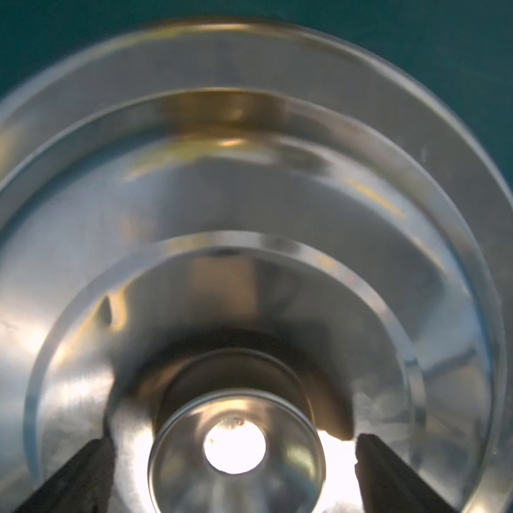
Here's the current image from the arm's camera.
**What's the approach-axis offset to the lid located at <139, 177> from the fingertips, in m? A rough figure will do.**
Around 0.04 meters.

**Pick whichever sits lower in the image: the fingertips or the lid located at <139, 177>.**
The fingertips.

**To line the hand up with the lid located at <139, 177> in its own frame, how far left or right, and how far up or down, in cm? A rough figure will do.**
3 centimeters to the left, then 7 centimeters up.

